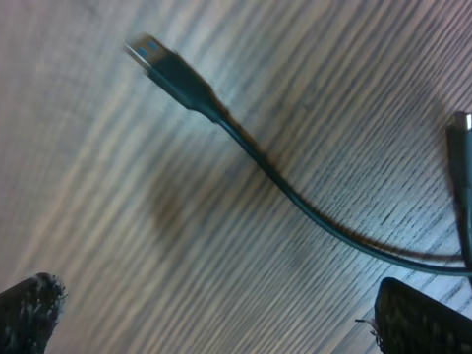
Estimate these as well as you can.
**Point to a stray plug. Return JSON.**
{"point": [160, 64]}

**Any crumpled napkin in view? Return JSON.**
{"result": false}

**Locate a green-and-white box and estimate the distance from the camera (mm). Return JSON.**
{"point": null, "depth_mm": null}

